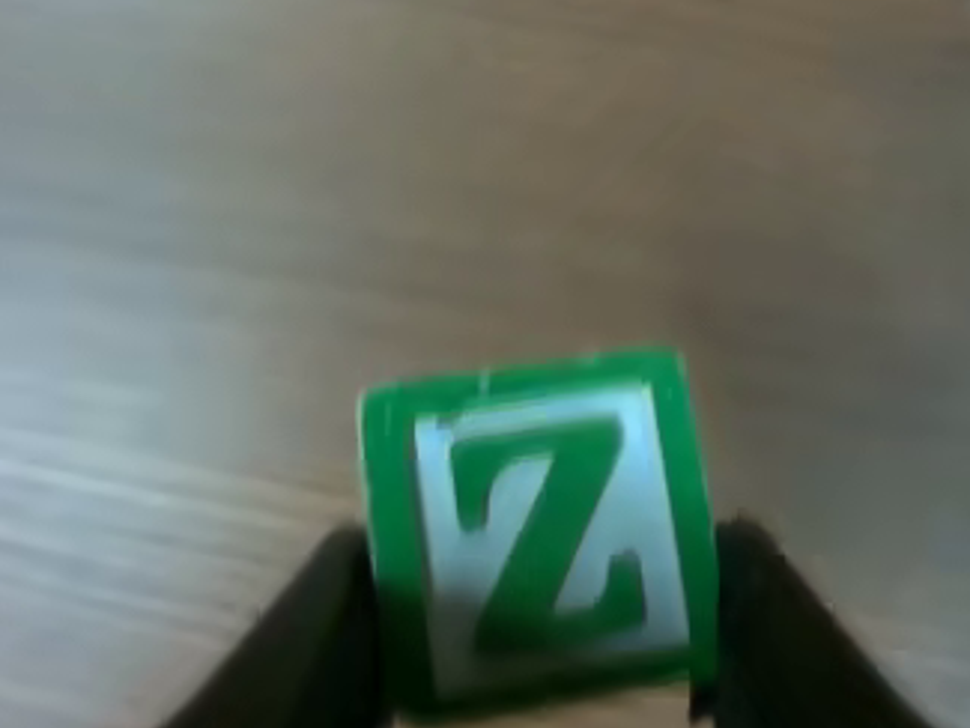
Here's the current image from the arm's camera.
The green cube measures thirty-one millimetres across.
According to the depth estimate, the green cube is ninety-one millimetres from the camera.
